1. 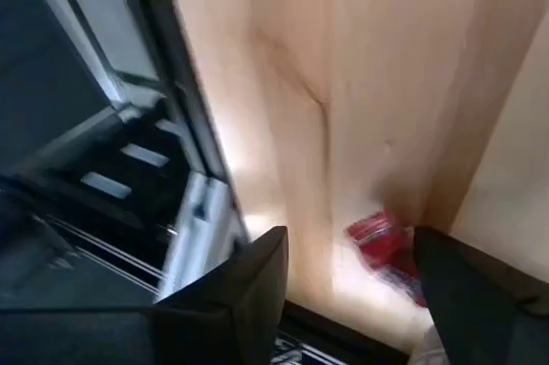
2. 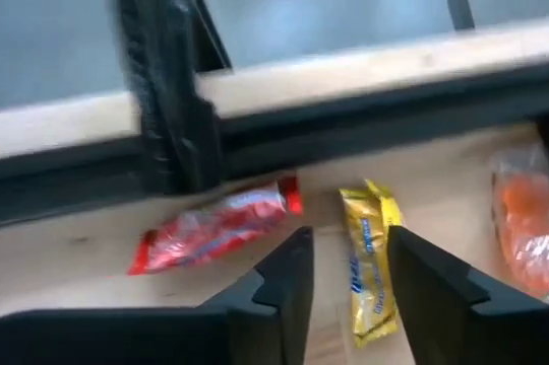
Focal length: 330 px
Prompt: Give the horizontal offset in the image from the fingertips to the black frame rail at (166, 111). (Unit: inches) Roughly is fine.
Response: Left 2 inches

